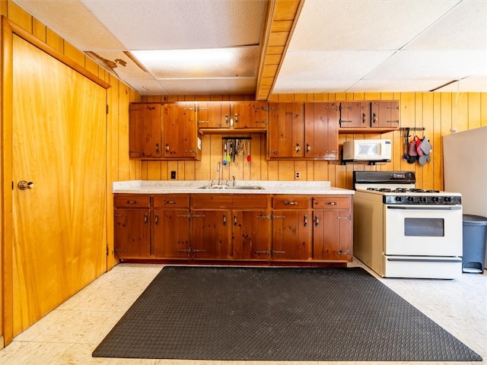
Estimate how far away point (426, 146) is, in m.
3.21
